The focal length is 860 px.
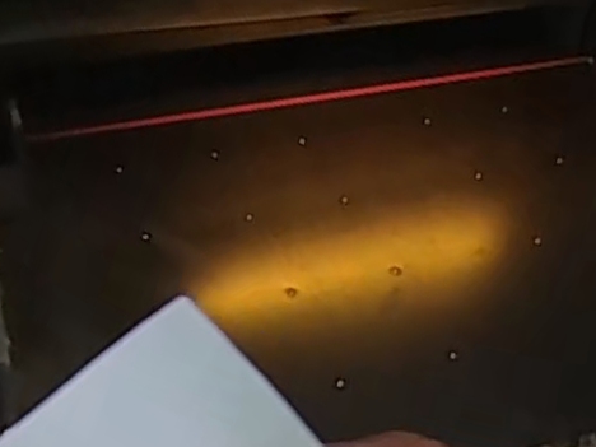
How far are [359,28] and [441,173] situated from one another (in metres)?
0.23

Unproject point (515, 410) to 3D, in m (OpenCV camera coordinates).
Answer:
(0.238, 0.206, 0.978)

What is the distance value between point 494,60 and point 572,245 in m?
0.44

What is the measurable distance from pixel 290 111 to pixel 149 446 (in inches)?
31.51

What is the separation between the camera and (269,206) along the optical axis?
103.4 cm

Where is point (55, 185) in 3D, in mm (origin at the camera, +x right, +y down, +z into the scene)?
(-243, -38, 842)

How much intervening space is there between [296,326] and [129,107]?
16.40 inches

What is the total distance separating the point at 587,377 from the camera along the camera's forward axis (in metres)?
0.94

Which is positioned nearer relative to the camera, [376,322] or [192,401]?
[192,401]

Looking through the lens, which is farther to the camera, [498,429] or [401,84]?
[401,84]

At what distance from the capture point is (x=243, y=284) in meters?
0.94

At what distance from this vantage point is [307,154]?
3.408ft

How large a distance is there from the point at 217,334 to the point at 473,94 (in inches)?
35.32

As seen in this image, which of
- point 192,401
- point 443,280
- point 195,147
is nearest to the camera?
point 192,401

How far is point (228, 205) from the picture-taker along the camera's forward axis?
3.357 feet

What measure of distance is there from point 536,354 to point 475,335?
0.219ft

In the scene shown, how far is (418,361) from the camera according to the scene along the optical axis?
0.95 meters

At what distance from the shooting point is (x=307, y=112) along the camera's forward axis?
1.14m

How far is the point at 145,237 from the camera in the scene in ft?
2.92

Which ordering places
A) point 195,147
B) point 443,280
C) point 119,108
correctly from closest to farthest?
point 443,280 < point 195,147 < point 119,108

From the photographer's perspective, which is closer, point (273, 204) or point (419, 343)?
point (419, 343)

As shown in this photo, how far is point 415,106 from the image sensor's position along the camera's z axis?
1.25 metres

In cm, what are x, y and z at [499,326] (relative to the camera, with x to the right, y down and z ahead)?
(20.8, 10.6, 91.6)
